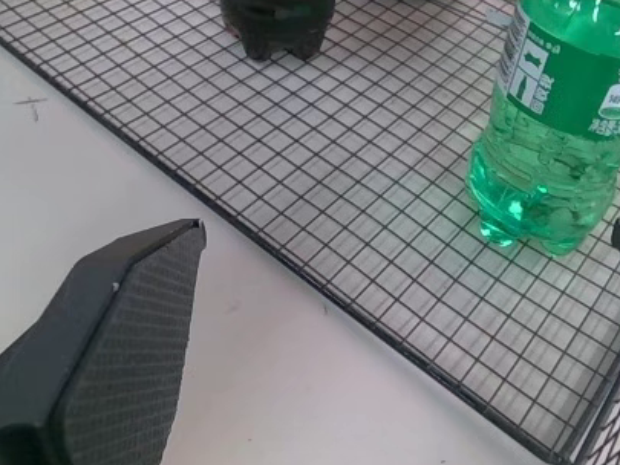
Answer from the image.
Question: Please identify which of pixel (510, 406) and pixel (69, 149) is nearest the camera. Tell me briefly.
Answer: Pretty sure it's pixel (510, 406).

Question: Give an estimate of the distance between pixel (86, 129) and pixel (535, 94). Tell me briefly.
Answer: Roughly 7.9 inches.

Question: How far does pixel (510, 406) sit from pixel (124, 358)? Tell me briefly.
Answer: About 7.2 inches apart.

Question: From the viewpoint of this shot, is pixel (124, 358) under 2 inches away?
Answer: nope

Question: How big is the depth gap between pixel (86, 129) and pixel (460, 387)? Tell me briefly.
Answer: Looks like 2.5 inches.

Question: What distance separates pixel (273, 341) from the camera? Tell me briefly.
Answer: Its depth is about 9.1 inches.

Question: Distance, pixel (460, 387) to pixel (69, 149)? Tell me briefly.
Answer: About 7.8 inches.

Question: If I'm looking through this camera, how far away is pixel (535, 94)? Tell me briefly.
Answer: Roughly 8.0 inches.

